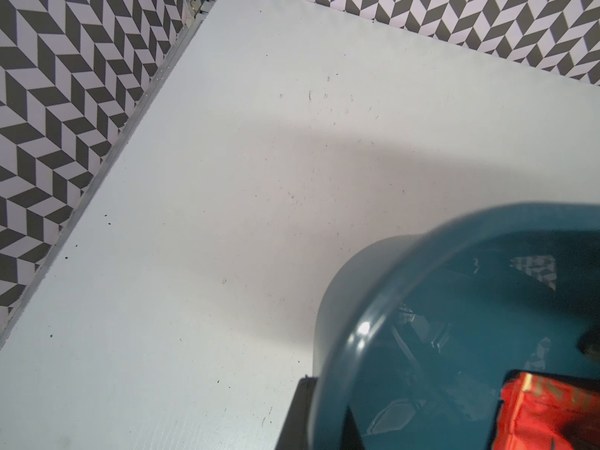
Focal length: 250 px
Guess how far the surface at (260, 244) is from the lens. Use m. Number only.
0.287

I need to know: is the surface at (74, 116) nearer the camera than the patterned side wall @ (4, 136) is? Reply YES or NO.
NO

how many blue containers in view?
just one

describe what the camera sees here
A blue open container with a shiny red item inside sits on a speckled white surface, with black, grey and white geometric patterned panels along the left and top edges and a dark gripper tip at the bottom.

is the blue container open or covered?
open at the top

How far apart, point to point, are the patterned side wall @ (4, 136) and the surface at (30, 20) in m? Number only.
0.104

